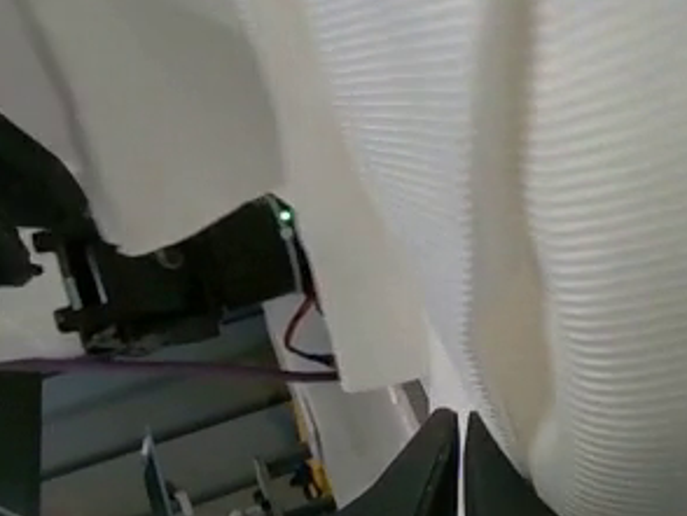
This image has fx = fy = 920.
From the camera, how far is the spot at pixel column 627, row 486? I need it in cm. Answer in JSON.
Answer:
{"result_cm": 9.1}
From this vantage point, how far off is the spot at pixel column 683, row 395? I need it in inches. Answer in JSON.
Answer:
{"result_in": 3.3}
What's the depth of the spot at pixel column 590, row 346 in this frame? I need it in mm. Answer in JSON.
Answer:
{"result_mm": 87}
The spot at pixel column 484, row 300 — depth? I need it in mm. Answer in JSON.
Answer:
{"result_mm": 99}
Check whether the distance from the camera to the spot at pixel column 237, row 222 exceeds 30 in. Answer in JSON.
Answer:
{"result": false}
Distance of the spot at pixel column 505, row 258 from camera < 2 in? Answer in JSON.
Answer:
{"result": false}
